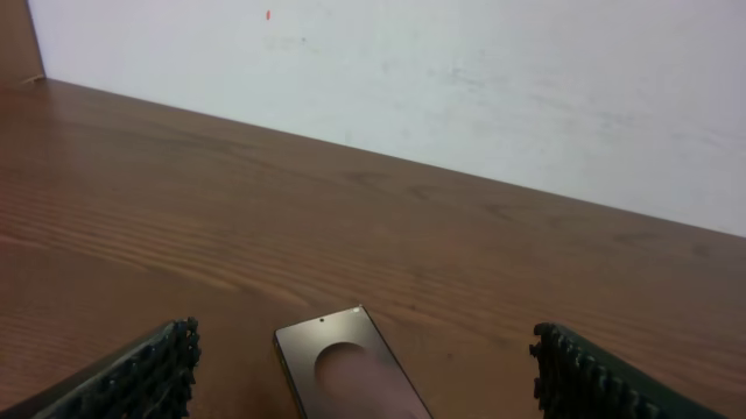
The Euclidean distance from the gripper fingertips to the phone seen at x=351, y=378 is 187 mm.
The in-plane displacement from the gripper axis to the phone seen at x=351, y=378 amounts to 17 mm to the left and 148 mm down.
